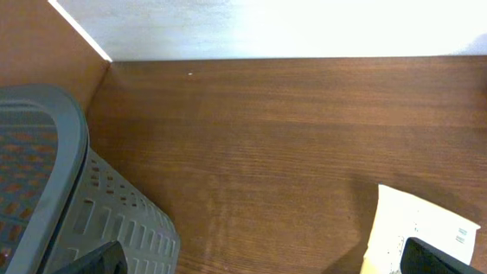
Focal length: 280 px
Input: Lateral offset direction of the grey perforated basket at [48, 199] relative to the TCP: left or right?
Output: left
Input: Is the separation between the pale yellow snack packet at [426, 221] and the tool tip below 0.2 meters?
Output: no
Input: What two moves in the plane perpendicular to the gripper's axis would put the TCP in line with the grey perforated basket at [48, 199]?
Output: left by 0.134 meters / down by 0.027 meters
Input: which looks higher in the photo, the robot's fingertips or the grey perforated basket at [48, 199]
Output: the grey perforated basket at [48, 199]
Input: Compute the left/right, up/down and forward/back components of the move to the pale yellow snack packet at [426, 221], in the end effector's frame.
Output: right by 0.199 meters / down by 0.152 meters / forward by 0.204 meters
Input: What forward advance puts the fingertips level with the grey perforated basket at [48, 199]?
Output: around 0.072 meters
